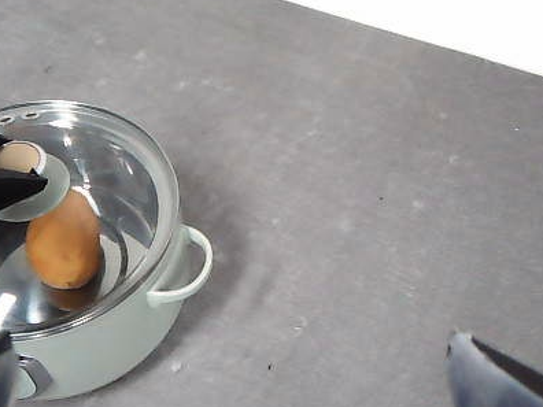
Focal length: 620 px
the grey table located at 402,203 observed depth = 69.2 cm
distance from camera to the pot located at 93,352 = 46.8 cm
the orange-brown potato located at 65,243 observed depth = 51.3 cm
